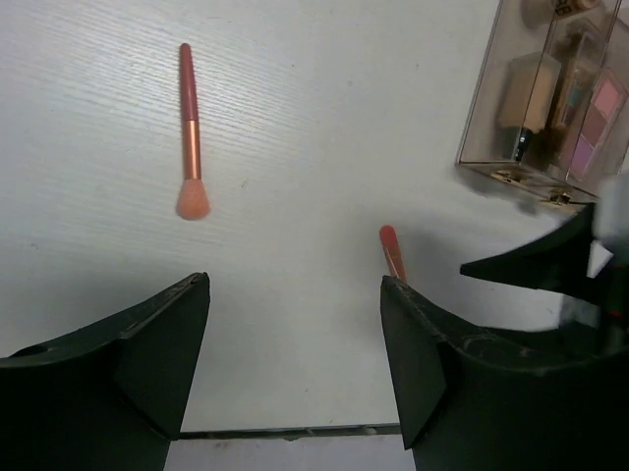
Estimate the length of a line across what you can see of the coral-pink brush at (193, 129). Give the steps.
Real size: about 10.5 cm
Edges: (193, 66), (193, 219)
Size in the image = 219 - 66 = 153 px
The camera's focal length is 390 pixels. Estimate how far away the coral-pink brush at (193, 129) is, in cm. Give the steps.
Distance = focal length * real size / size in the image = 390 * 10.5 / 153 = 26.8 cm
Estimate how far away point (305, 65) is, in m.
0.297
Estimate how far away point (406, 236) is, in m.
0.364
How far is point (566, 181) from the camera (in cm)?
35.7
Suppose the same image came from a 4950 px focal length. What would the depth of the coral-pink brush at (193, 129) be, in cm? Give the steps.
Distance = focal length * real size / size in the image = 4950 * 10.5 / 153 = 339.7 cm
